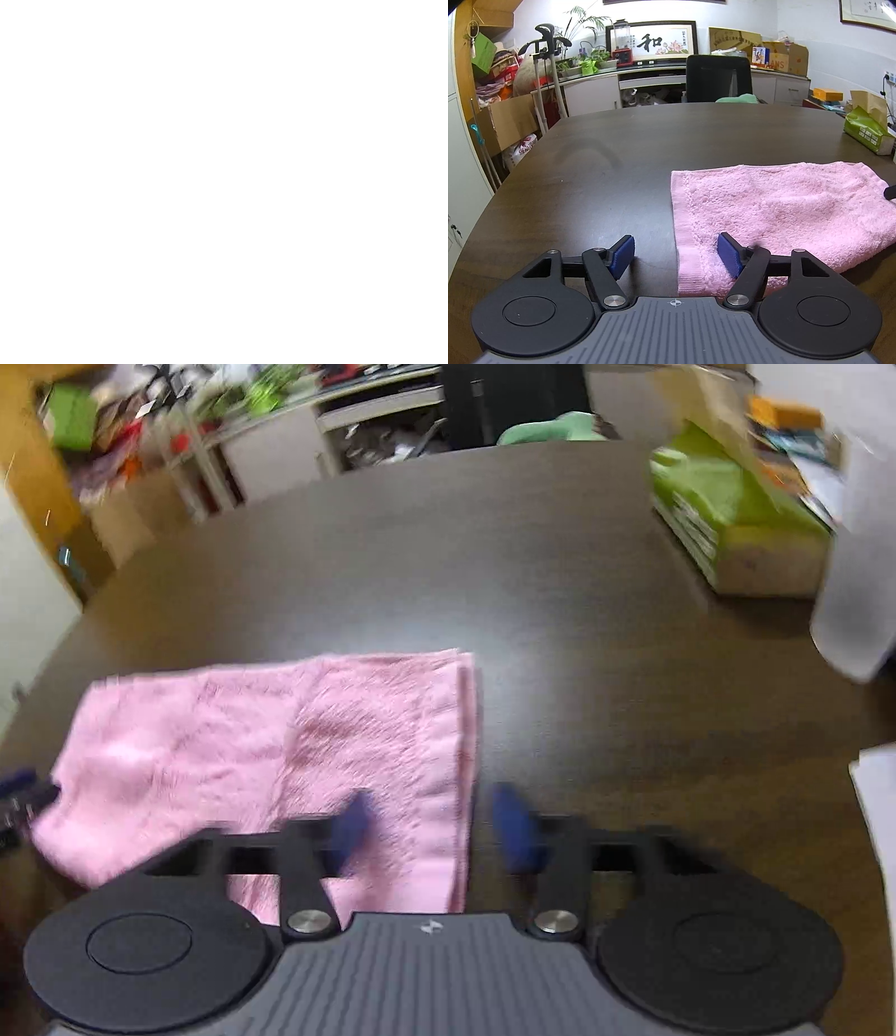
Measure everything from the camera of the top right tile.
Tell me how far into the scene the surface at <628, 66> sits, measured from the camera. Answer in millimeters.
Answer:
Roughly 1510 millimeters.
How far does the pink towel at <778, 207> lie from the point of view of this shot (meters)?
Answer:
Roughly 0.185 meters.
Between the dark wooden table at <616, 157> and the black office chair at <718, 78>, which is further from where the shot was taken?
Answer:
The black office chair.
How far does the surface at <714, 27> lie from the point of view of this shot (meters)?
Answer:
Roughly 1.641 meters.
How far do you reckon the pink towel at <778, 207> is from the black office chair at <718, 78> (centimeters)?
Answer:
Roughly 133.3 centimeters.
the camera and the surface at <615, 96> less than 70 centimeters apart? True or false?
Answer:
False.
